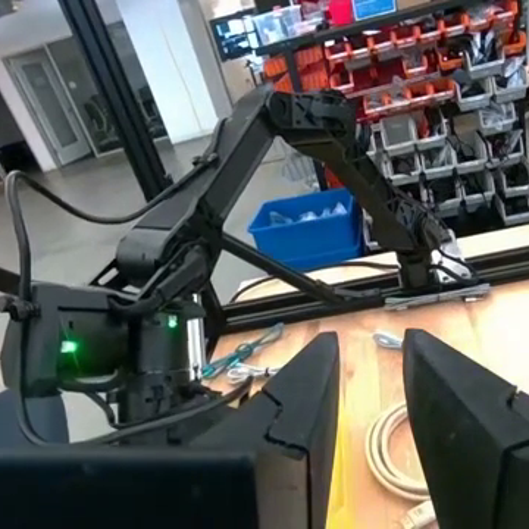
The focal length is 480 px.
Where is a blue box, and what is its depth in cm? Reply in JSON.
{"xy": [315, 243], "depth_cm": 245.1}
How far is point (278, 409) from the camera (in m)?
0.067
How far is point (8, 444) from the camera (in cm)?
117.7
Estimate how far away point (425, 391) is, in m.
0.087
